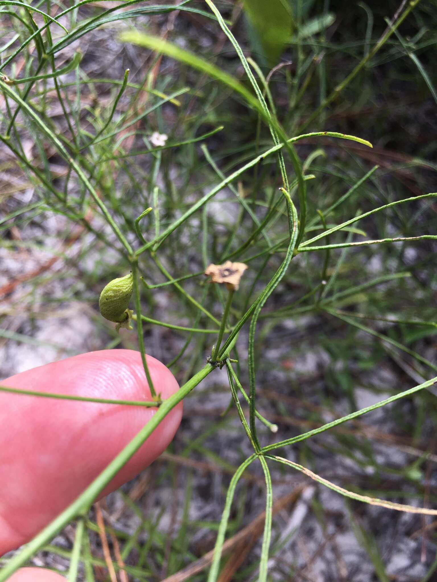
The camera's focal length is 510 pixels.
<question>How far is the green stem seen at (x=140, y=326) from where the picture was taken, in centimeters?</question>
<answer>The depth is 5.7 cm.</answer>
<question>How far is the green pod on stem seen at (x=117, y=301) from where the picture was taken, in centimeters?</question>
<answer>The depth is 6.2 cm.</answer>
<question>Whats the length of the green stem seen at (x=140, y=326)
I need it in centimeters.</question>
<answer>Approximately 1.5 cm.</answer>
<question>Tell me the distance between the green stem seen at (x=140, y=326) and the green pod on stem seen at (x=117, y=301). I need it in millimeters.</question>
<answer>Around 7 mm, point to point.</answer>
